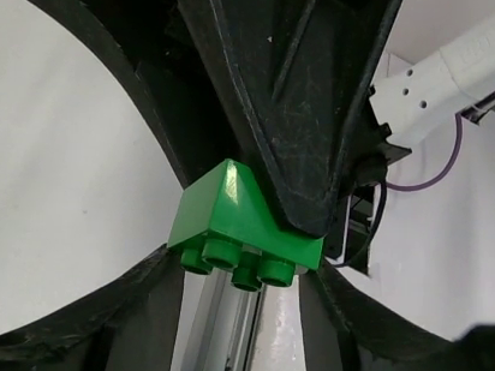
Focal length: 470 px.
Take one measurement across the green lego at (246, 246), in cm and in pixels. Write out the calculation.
Real span ≈ 4.0 cm
Endpoints: (186, 189), (287, 286)
Span in pixels = √((287 - 186)² + (286 - 189)²) = 140 px
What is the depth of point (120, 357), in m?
0.088
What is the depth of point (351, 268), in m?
0.568
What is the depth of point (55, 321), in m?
0.085
